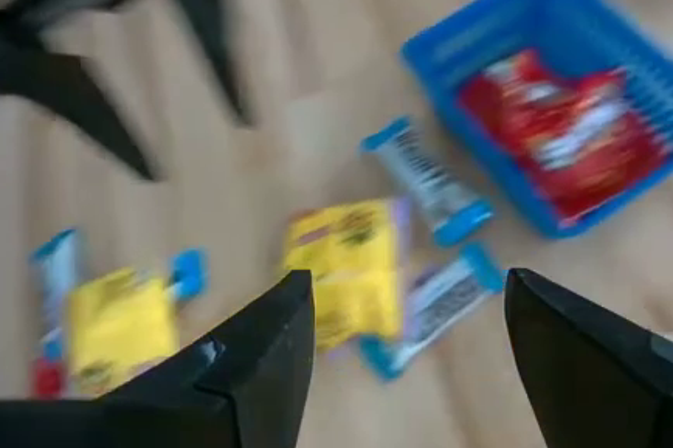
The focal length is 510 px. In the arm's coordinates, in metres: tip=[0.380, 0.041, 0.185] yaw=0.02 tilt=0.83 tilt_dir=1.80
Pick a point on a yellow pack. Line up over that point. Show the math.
Yellow pack: at (341, 239)
Where the gripper would land: (472, 390)
Gap right in the picture ≈ -0.066 m
Gap up in the picture ≈ 0.081 m
Picture right, in the arm's axes = (cos(yaw), sin(yaw)) = (cos(0.02), sin(0.02)) = (1.000, 0.020)
Picture up, in the arm's axes = (-sin(yaw), cos(yaw)) = (-0.020, 1.000)
Move = gap right × picture right + gap up × picture up = -0.066 × (1.000, 0.020) + 0.081 × (-0.020, 1.000) = (-0.068, 0.080) m
New position = tip + move = (0.380, 0.041) + (-0.068, 0.080) = (0.312, 0.121) m
Length of the move = √((-0.068)² + 0.080²) = 0.105 m
Lined up already (within 0.02 m)? 0.105 ≥ 0.02, so no
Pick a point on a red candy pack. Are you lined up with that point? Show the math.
Red candy pack: at (576, 137)
Where the gripper would land: (472, 390)
Gap right in the picture ≈ 0.071 m
Gap up in the picture ≈ 0.129 m
Picture right, in the arm's axes = (cos(yaw), sin(yaw)) = (cos(0.02), sin(0.02)) = (1.000, 0.020)
Picture up, in the arm's axes = (-sin(yaw), cos(yaw)) = (-0.020, 1.000)
Move = gap right × picture right + gap up × picture up = 0.071 × (1.000, 0.020) + 0.129 × (-0.020, 1.000) = (0.068, 0.130) m
New position = tip + move = (0.380, 0.041) + (0.068, 0.130) = (0.448, 0.171) m
Length of the move = √(0.068² + 0.130²) = 0.147 m
Lined up (within 0.02 m)? 0.147 ≥ 0.02, so no
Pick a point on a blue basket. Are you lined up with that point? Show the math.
Blue basket: at (541, 13)
Where the gripper would land: (472, 390)
Gap right in the picture ≈ 0.067 m
Gap up in the picture ≈ 0.232 m
Picture right, in the arm's axes = (cos(yaw), sin(yaw)) = (cos(0.02), sin(0.02)) = (1.000, 0.020)
Picture up, in the arm's axes = (-sin(yaw), cos(yaw)) = (-0.020, 1.000)
Move = gap right × picture right + gap up × picture up = 0.067 × (1.000, 0.020) + 0.232 × (-0.020, 1.000) = (0.062, 0.233) m
New position = tip + move = (0.380, 0.041) + (0.062, 0.233) = (0.442, 0.274) m
Length of the move = √(0.062² + 0.233²) = 0.241 m
Lined up (within 0.02 m)? 0.241 ≥ 0.02, so no
